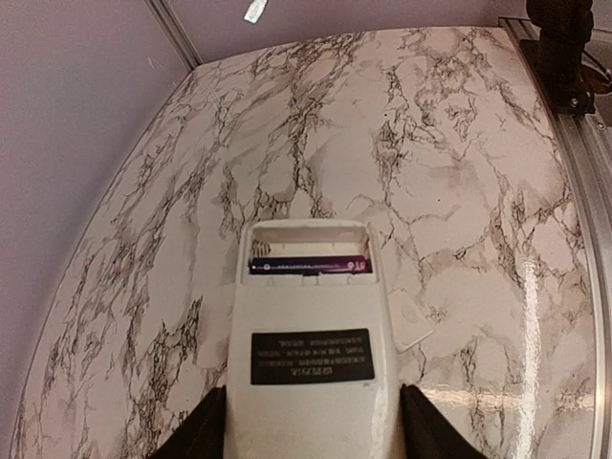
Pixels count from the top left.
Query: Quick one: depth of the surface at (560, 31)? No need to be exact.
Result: 26 centimetres
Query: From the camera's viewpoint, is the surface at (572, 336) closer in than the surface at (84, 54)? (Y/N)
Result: Y
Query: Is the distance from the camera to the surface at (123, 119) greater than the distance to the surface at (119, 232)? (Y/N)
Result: Y
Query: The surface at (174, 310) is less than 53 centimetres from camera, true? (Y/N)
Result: Y
